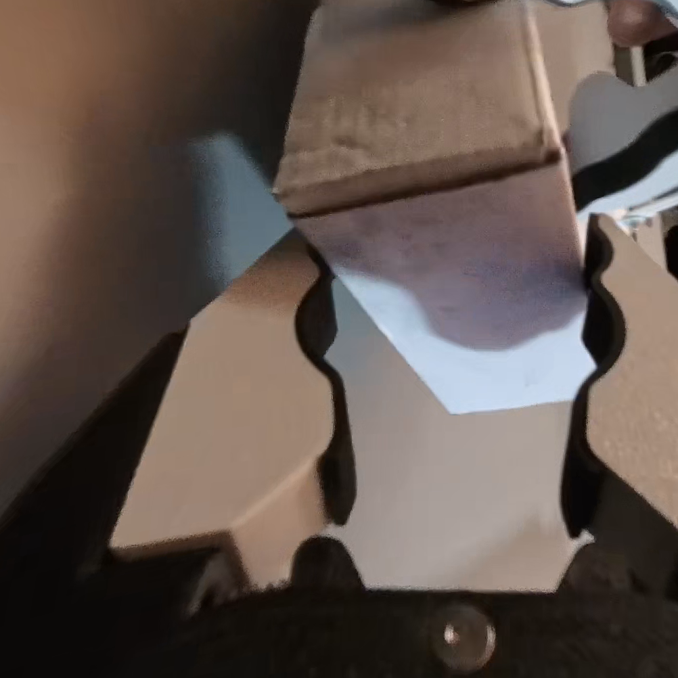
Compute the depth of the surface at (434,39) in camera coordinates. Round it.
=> 10 centimeters
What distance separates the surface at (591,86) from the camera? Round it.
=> 20 centimeters
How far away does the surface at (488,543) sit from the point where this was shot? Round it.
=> 26 centimeters
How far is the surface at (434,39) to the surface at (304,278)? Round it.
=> 6 centimeters
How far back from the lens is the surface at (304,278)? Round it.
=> 11 centimeters
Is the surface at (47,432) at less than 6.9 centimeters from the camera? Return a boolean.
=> false
